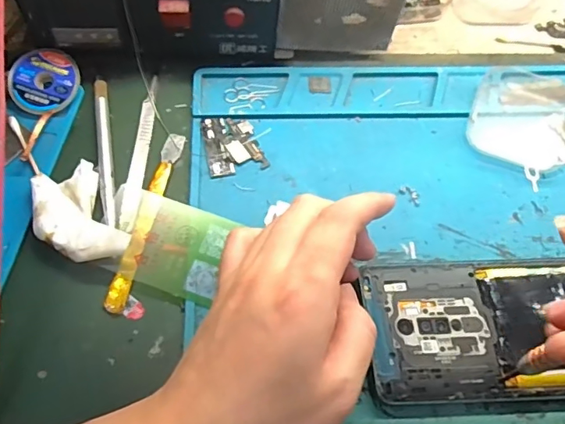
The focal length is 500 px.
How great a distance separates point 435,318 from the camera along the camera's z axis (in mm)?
269

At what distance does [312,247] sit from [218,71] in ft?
0.577

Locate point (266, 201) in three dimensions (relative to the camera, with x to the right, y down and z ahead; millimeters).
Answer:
(-10, -7, 301)

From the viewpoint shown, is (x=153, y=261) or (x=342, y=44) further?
(x=342, y=44)

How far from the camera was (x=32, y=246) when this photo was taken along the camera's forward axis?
27.6cm

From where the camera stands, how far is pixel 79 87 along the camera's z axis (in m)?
0.322

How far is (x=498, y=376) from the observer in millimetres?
258

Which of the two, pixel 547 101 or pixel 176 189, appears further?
pixel 547 101

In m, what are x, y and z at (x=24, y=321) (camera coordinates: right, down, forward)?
(-0.138, 0.058, 0.256)

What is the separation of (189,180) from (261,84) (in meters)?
0.087

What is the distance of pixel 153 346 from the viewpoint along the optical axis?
10.22 inches

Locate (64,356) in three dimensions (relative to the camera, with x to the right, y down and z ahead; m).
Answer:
(-0.114, 0.075, 0.253)

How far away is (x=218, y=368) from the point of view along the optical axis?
0.206 meters

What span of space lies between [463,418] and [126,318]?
0.179 meters

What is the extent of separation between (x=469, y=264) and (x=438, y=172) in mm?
63

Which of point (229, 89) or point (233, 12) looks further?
point (229, 89)

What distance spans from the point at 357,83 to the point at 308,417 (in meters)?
0.228

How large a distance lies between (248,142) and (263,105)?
3.1cm

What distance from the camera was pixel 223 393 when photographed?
0.661 ft

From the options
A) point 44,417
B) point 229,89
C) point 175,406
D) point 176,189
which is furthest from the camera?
point 229,89

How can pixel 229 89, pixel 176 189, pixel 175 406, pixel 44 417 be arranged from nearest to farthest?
pixel 175 406 < pixel 44 417 < pixel 176 189 < pixel 229 89

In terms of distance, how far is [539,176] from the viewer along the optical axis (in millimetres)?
324

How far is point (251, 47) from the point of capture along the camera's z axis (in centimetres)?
33.5
